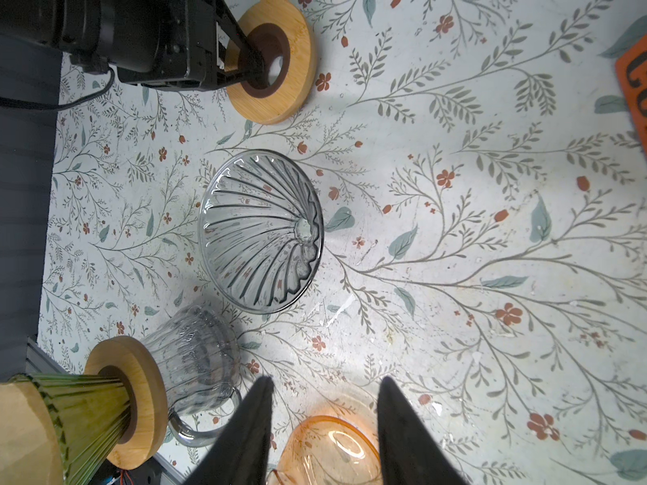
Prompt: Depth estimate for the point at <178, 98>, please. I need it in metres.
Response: Estimated at 0.342 m.

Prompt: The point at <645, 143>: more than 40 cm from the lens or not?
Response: Nope.

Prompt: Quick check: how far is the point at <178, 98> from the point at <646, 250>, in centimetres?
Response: About 45.7 cm, straight-line.

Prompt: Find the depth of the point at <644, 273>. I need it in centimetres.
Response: 17.0 cm, roughly.

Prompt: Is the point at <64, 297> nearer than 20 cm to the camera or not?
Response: Nope.

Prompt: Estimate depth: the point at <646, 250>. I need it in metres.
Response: That's 0.170 m.

